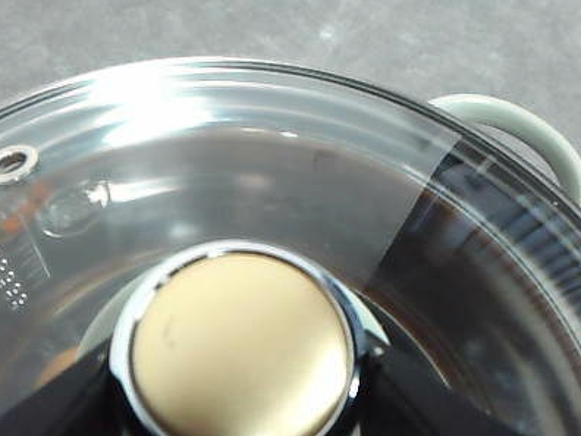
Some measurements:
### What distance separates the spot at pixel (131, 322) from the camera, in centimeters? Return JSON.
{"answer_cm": 11}

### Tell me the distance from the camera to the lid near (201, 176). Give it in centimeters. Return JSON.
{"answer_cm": 22}

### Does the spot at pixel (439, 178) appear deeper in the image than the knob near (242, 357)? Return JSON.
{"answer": true}

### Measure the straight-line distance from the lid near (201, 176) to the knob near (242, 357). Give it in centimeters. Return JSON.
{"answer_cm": 12}

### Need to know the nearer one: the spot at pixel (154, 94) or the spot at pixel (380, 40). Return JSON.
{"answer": "spot at pixel (154, 94)"}

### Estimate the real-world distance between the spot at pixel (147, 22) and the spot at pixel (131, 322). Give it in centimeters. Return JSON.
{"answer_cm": 35}

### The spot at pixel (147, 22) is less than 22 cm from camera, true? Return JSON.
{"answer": false}

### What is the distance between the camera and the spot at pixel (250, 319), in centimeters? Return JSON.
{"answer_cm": 11}

